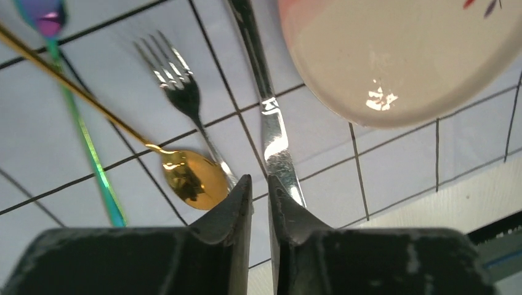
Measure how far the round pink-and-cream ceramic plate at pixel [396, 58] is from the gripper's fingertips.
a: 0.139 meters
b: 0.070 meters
a: 0.139 meters
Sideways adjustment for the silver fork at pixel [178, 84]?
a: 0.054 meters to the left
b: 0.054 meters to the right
a: 0.054 meters to the left
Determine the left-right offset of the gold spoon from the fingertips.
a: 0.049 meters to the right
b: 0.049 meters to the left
b: 0.049 meters to the left
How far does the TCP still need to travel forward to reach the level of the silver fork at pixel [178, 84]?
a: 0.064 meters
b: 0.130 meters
a: 0.064 meters
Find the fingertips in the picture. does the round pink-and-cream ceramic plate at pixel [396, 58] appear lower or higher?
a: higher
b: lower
a: higher
